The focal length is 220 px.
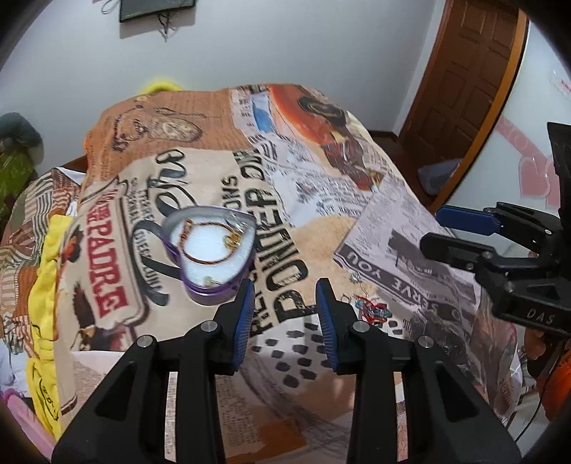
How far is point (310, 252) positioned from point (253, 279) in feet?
0.206

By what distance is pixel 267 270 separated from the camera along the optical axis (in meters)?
0.216

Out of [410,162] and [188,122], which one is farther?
[410,162]

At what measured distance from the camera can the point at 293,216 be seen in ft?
0.900

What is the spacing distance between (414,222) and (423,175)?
1.473 metres

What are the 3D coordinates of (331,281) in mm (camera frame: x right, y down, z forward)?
(41, 47, 194)

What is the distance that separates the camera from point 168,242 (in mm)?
189

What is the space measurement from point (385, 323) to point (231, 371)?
154 millimetres

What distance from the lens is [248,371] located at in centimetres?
13.8

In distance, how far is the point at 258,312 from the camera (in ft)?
0.589

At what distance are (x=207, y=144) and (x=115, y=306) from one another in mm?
338

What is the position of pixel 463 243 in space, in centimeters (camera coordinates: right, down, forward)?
(10.6, 0.8, 9.9)

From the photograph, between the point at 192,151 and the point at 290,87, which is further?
the point at 290,87

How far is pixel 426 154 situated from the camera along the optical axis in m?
1.623

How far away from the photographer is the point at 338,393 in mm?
119

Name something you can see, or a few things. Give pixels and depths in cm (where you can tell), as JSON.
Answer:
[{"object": "printed blanket", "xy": [321, 232], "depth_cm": 23.7}, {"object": "bracelet", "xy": [211, 239]}, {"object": "red-and-blue trinket", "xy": [373, 309], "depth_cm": 18.0}]

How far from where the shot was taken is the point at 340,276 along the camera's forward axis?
20.2cm

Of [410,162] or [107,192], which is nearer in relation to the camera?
[107,192]
